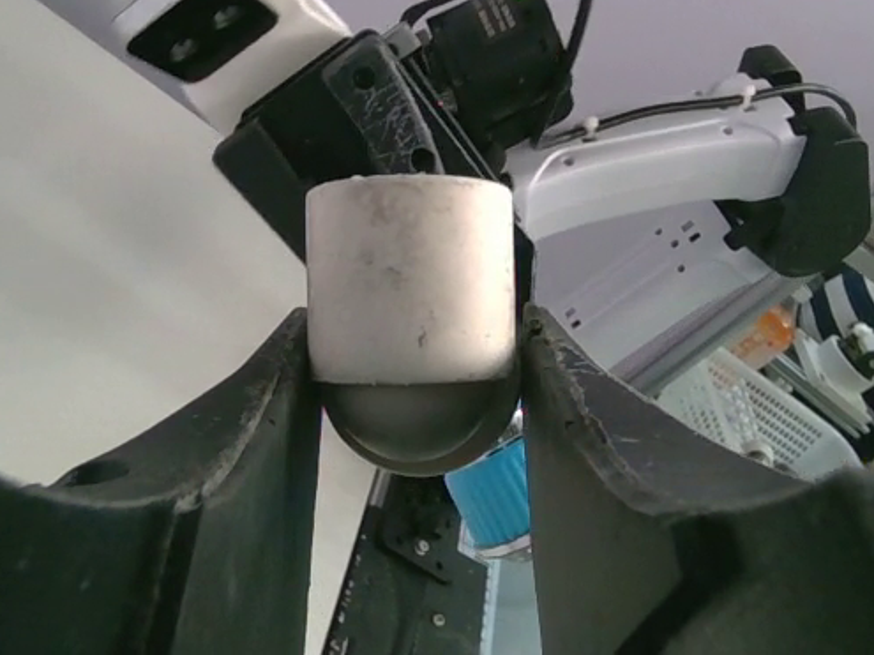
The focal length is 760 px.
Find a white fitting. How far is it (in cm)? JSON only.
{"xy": [410, 232], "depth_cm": 11.4}
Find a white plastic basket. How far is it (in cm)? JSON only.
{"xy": [723, 398], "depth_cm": 87.8}
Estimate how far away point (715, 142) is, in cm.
41.1
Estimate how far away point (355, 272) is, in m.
0.115
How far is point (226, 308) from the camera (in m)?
0.656
